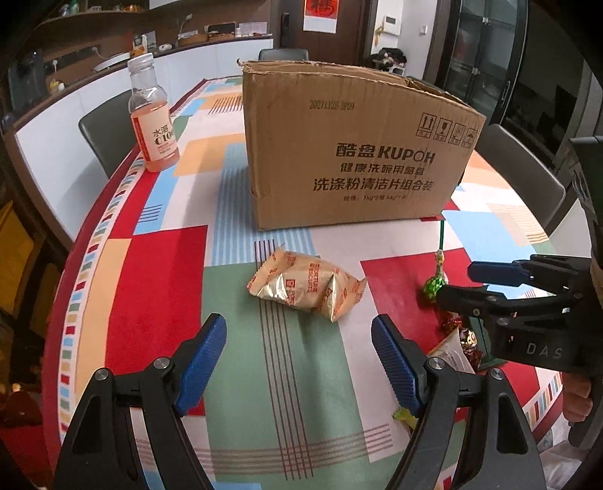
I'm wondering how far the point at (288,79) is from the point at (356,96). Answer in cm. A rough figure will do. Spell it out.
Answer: five centimetres
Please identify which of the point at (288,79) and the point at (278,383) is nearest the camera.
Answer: the point at (288,79)
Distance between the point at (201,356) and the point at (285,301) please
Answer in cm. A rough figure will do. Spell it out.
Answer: eight centimetres
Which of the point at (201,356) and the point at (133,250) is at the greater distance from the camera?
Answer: the point at (133,250)
